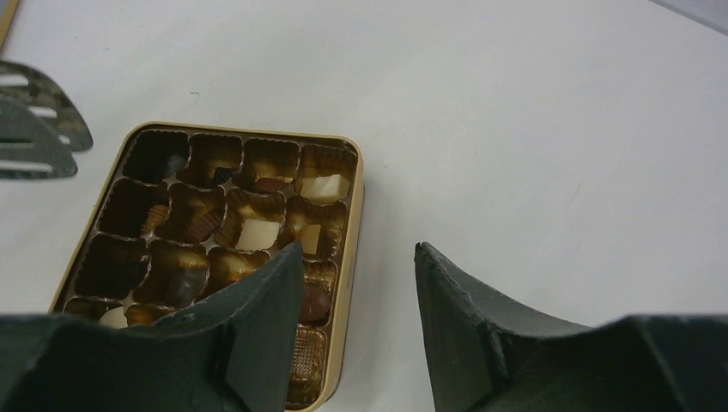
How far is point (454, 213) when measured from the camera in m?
0.303

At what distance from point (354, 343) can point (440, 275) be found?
0.184m

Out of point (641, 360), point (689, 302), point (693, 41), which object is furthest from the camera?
point (693, 41)

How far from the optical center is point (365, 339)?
268mm

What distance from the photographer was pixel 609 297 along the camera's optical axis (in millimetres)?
272

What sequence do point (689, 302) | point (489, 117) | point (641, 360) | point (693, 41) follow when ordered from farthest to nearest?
point (693, 41), point (489, 117), point (689, 302), point (641, 360)

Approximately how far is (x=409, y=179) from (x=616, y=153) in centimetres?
18.2

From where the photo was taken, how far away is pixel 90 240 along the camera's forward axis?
247 millimetres

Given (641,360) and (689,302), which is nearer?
(641,360)

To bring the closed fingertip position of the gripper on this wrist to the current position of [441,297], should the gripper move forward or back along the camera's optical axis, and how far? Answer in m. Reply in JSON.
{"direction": "back", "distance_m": 0.051}

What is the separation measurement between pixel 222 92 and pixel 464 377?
35.6 cm

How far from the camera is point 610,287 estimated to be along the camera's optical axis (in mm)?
275

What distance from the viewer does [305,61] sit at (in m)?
0.372

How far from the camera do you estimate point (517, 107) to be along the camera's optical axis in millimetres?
341

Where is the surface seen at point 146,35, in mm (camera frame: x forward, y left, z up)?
(395, 231, 184)

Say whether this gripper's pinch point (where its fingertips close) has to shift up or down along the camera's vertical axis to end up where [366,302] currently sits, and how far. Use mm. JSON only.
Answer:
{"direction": "down", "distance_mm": 54}

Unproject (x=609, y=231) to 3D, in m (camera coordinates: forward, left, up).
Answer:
(0.292, -0.196, -0.019)

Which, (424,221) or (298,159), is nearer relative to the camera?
(298,159)

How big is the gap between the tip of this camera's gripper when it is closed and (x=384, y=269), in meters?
0.143

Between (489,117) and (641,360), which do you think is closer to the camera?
(641,360)

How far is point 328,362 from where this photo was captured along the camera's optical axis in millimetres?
212

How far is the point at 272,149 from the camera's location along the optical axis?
27.7 centimetres

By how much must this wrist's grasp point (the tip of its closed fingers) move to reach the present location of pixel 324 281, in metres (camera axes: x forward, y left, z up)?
(0.114, 0.025, -0.036)

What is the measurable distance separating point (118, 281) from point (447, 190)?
0.839ft

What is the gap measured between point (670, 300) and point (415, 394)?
20.0 centimetres

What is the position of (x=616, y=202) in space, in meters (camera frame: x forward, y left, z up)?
(0.302, -0.209, 0.004)

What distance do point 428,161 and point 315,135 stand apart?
0.355 feet
